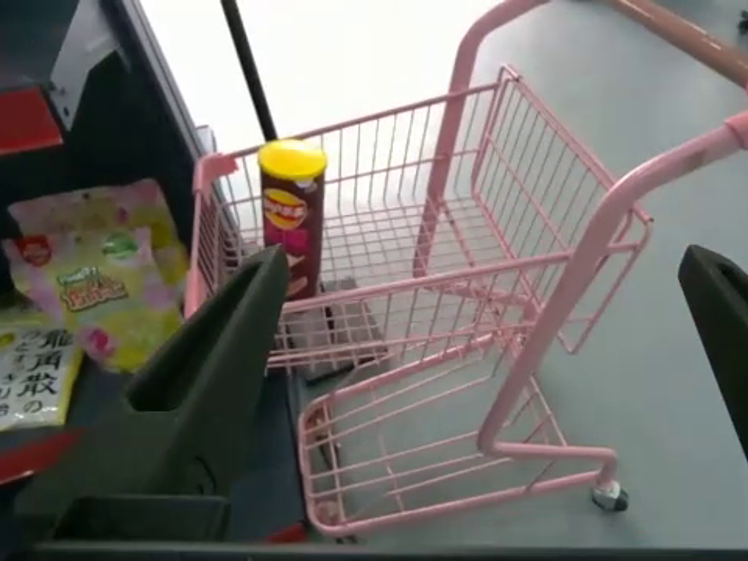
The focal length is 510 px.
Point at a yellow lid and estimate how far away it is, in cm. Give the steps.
Location: (290, 158)
Edges: (259, 159), (326, 159)
Apparent size = 326 - 259 = 67 px
Physical size: about 6.5 cm
Depth = focal length * physical size / apparent size = 510 * 6.5 / 67 = 49.5 cm
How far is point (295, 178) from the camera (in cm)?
50.5
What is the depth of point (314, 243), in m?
0.567
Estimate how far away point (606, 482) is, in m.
1.081
